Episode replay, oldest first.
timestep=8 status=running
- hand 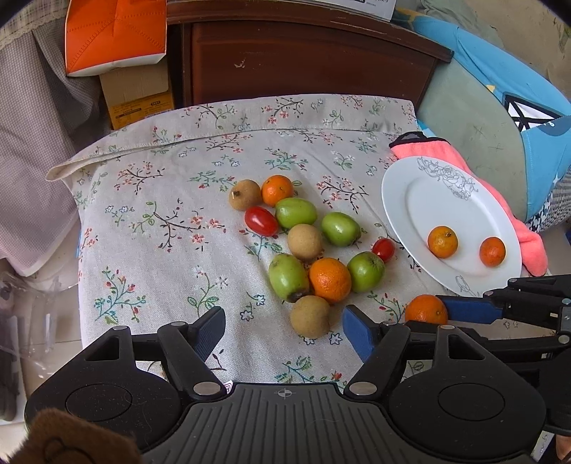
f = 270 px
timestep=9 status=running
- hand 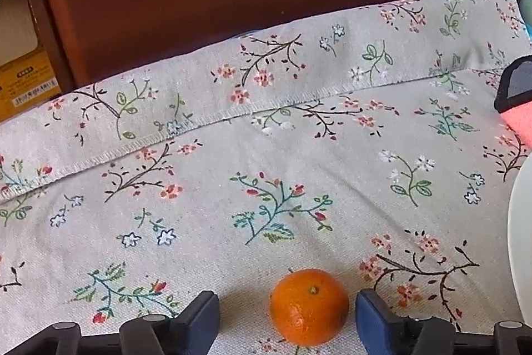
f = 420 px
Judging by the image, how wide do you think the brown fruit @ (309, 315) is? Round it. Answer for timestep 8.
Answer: That'd be about 3 centimeters.
